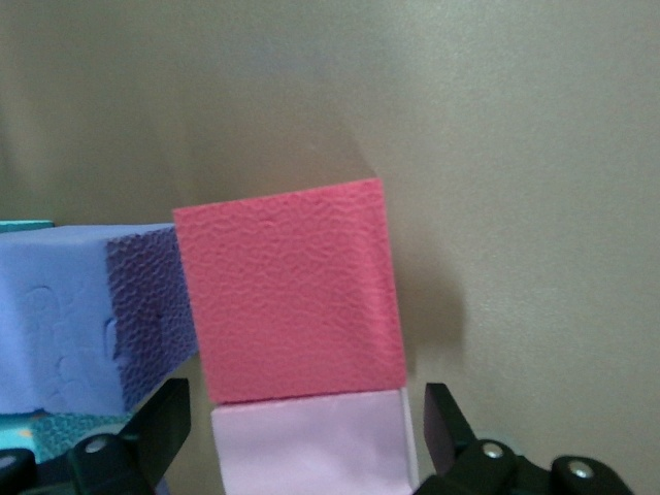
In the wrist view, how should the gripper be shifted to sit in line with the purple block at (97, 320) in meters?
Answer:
Left 0.061 meters, then up 0.045 meters
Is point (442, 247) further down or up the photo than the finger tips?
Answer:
Up
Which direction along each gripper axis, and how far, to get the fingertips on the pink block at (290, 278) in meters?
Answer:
Left 0.001 meters, then up 0.059 meters, then back 0.049 meters
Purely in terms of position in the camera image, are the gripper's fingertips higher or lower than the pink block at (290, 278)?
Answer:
Lower
